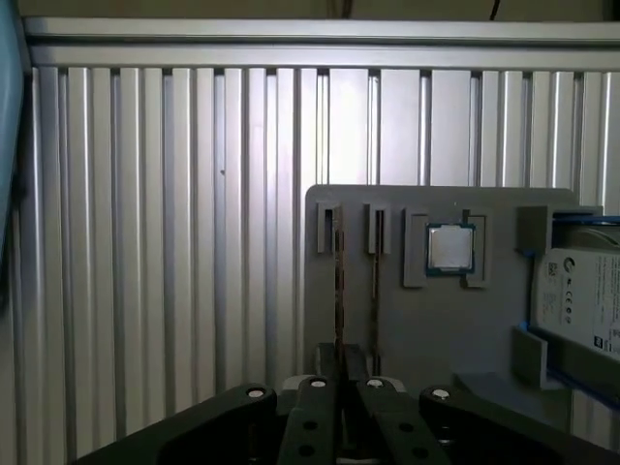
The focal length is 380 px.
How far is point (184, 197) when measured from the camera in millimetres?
293

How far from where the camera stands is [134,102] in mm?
290

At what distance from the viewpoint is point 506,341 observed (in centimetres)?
29.2

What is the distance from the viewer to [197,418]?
0.297ft

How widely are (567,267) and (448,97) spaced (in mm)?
148

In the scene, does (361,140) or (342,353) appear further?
(361,140)

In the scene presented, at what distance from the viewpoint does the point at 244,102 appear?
0.29 meters

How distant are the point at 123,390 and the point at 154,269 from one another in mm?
101

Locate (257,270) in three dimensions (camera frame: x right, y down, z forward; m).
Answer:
(-0.041, 0.026, 0.295)

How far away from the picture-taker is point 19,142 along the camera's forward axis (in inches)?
11.32

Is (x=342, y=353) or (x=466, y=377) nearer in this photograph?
(x=342, y=353)

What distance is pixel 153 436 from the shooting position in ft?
0.27

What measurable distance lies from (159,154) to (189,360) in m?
0.16

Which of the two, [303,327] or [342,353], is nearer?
[342,353]

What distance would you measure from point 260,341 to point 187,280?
7.4 cm

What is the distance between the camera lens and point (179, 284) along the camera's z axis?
0.30 m

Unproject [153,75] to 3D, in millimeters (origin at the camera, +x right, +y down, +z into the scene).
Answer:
(-120, -123, 289)
